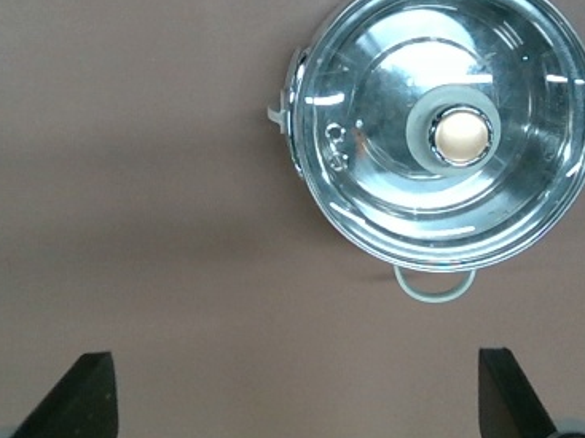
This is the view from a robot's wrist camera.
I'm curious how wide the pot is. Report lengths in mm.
242 millimeters
